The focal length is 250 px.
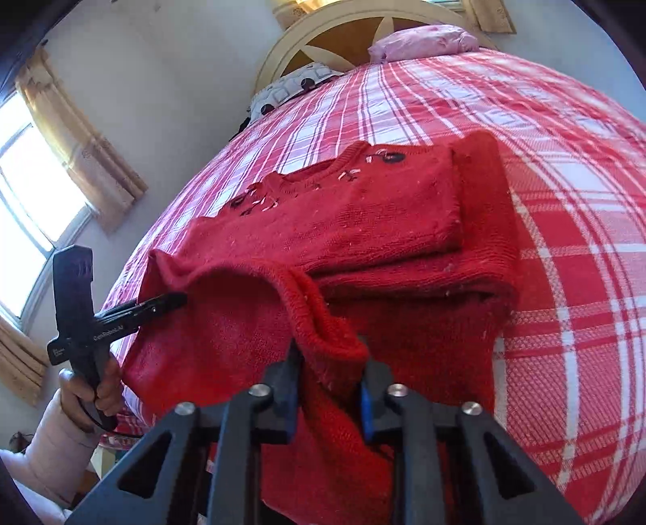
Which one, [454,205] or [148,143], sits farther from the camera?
[148,143]

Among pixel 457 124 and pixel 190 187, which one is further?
pixel 190 187

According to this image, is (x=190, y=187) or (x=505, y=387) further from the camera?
(x=190, y=187)

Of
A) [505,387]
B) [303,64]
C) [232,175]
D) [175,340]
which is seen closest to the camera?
[505,387]

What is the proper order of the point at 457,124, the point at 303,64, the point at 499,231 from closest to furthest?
1. the point at 499,231
2. the point at 457,124
3. the point at 303,64

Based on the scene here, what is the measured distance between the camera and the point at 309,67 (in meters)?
0.99

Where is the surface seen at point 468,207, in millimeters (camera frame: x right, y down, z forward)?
(78, -39, 116)

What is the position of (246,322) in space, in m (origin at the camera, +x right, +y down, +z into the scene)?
(-0.048, 0.027, 0.146)

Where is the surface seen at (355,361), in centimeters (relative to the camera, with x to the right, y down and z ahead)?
(1.1, 3.0, 8.5)

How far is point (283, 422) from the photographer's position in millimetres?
64

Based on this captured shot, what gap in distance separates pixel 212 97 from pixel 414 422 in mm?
2202

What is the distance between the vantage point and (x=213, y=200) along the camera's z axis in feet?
1.35

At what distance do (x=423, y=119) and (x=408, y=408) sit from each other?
13.40 inches

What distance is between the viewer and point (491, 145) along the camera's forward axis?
14.0 cm

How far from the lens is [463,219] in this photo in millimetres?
113

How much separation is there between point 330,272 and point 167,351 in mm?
144

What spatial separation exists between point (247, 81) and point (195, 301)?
1.90 meters

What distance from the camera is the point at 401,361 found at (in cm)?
10.4

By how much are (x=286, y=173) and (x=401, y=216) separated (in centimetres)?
21.8

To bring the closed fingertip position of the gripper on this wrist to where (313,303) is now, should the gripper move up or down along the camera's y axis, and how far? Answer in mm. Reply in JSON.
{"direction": "up", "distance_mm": 26}

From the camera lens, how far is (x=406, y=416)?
0.06m

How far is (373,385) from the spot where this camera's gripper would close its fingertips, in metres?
0.05

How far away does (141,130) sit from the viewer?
1113 mm

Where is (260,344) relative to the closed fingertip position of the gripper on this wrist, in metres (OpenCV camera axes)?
(-0.037, 0.000, 0.002)

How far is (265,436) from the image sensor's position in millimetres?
61

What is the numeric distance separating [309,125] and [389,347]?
508 millimetres

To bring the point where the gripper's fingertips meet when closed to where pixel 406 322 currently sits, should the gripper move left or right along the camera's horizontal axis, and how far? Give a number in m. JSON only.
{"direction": "right", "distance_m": 0.037}
